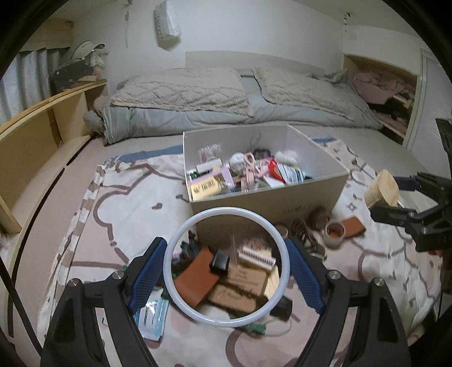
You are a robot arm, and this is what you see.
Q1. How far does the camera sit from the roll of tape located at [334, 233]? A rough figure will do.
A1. Around 29 cm.

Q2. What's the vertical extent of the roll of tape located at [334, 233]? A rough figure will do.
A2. Around 3 cm.

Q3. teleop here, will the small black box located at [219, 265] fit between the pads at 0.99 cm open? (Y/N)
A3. N.

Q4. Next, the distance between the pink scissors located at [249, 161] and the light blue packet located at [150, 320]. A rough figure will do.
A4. Around 38 cm.

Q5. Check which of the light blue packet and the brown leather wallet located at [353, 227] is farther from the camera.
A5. The brown leather wallet.

